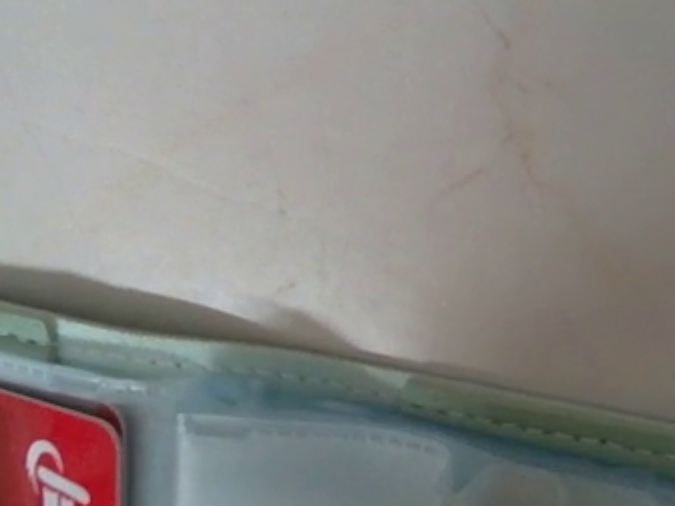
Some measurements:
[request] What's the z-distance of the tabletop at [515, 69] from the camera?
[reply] 81 mm
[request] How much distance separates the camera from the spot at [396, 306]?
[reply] 91 mm
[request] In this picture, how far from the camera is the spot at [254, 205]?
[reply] 94 mm
